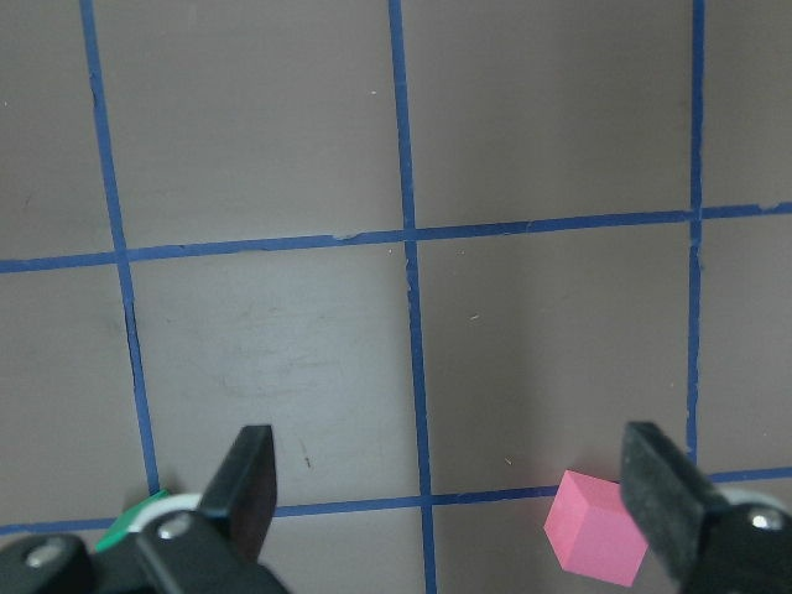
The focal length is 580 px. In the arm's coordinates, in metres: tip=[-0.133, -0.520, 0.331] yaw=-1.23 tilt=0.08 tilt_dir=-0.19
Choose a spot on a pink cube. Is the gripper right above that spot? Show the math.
Pink cube: pixel (597, 543)
Going straight down, the gripper lands at: (413, 287)
Gap right in the image: about 0.140 m
Gap up in the image: about -0.199 m
Image right, in the arm's axes = (cos(yaw), sin(yaw)) = (cos(-1.23), sin(-1.23)) = (0.334, -0.942)
Image up, in the arm's axes = (-sin(yaw), cos(yaw)) = (0.942, 0.334)
Move = gap right * image right + gap up * image up = 0.140 * (0.334, -0.942) + (-0.199) * (0.942, 0.334) = (-0.141, -0.198) m
Target = tip + move = (-0.133, -0.520) + (-0.141, -0.198) = (-0.274, -0.718) m
Length of the move = sqrt((-0.141)^2 + (-0.198)^2) = 0.243 m
Lined up (within 0.02 m)? 0.243 >= 0.02, so no
